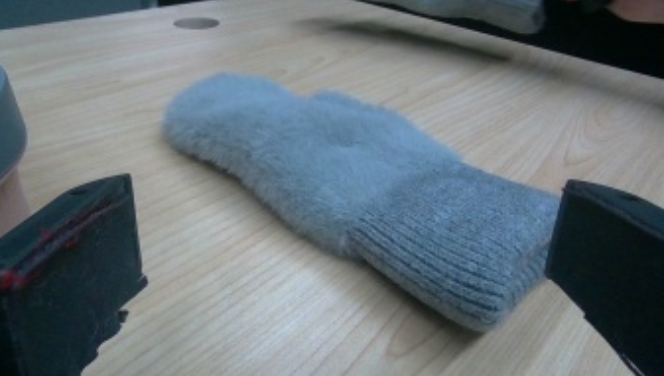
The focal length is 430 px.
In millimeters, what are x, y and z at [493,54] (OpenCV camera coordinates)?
(166, -139, 451)

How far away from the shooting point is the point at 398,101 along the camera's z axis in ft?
1.079

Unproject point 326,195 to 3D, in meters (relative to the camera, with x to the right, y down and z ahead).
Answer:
(-0.003, 0.003, 0.184)

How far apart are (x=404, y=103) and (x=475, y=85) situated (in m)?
0.082

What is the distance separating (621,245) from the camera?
7.7cm

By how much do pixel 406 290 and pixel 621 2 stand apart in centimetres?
31.7

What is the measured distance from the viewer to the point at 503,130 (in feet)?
0.983

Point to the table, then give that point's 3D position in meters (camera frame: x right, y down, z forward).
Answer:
(280, 335), at (-0.018, 0.052, 0.150)

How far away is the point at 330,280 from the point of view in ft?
0.568

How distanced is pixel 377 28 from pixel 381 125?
1.046ft

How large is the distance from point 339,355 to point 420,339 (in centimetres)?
3.0

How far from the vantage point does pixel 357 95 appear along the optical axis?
0.332 m

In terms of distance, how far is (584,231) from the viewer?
8.5 centimetres

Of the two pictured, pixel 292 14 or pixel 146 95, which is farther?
pixel 292 14

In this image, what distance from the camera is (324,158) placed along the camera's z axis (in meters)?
0.196

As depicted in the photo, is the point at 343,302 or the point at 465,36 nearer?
the point at 343,302

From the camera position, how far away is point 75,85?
0.307m

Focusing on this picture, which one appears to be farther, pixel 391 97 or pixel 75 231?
pixel 391 97
